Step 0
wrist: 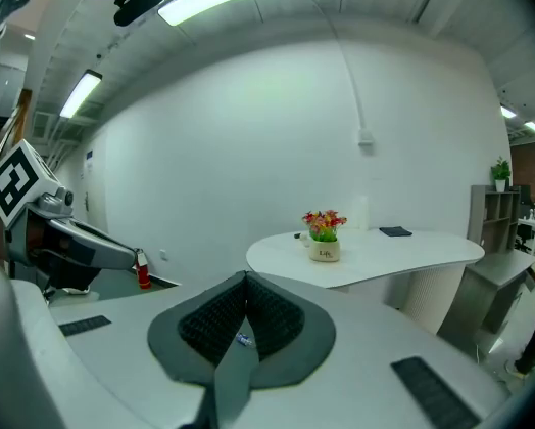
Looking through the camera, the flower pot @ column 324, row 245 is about 57 centimeters away.
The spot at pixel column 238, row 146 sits 102 centimeters from the camera.
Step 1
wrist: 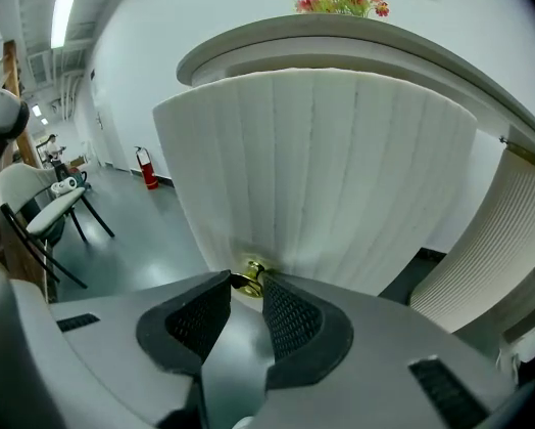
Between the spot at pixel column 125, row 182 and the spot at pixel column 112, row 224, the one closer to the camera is the spot at pixel column 112, row 224.
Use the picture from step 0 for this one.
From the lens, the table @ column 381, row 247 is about 65 centimeters away.
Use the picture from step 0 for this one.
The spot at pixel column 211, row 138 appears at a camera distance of 105 centimeters.
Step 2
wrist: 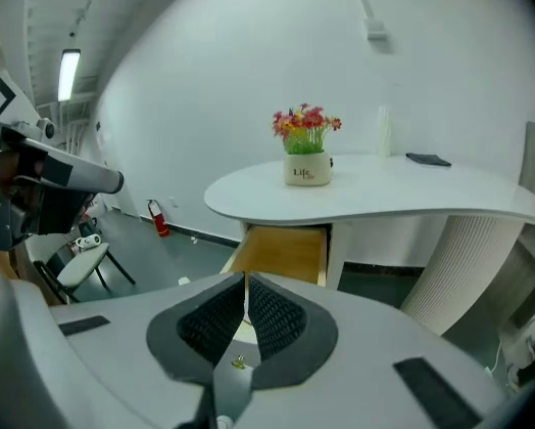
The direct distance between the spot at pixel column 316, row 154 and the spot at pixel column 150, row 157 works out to 167 centimeters.
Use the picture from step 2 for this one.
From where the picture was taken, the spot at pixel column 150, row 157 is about 126 centimeters away.
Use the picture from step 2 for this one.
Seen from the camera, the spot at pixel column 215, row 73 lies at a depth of 67 centimeters.
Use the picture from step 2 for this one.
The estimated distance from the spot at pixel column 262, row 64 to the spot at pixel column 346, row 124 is 52 centimeters.
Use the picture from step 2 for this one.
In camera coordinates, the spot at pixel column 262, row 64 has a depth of 58 centimeters.
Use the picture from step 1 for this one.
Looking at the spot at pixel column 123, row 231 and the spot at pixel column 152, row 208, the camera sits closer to the spot at pixel column 123, row 231.
